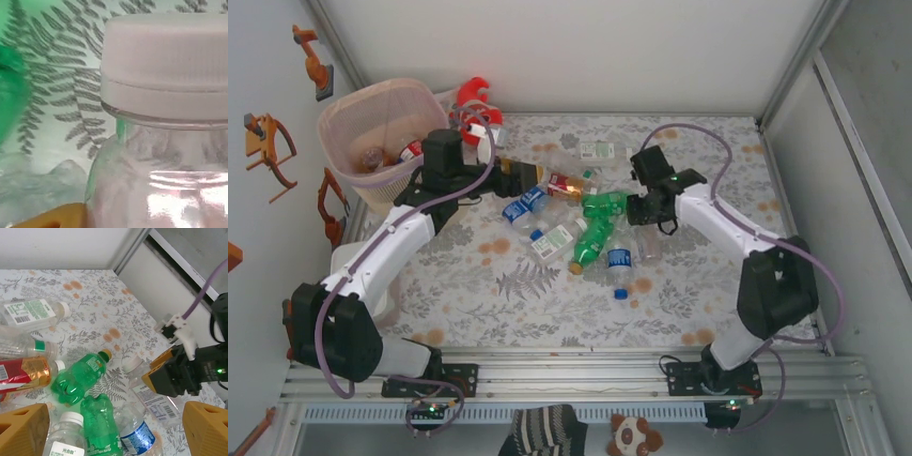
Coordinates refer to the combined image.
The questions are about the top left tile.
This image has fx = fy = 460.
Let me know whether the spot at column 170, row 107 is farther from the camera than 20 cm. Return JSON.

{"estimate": false}

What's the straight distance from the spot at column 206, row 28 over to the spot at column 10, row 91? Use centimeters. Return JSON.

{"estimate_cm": 10.4}

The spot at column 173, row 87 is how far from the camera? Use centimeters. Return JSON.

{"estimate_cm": 7.8}

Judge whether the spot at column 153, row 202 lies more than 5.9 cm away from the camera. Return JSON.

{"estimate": true}

